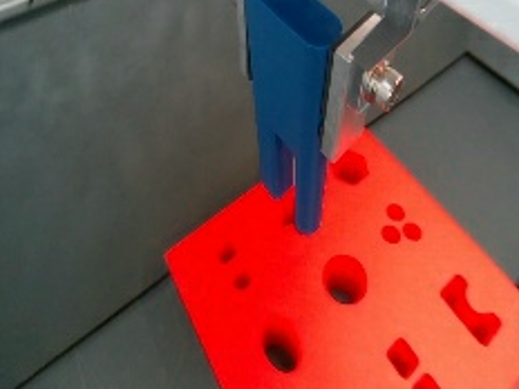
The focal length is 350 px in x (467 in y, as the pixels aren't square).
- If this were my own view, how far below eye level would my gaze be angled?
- approximately 53°
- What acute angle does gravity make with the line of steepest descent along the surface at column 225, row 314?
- approximately 90°
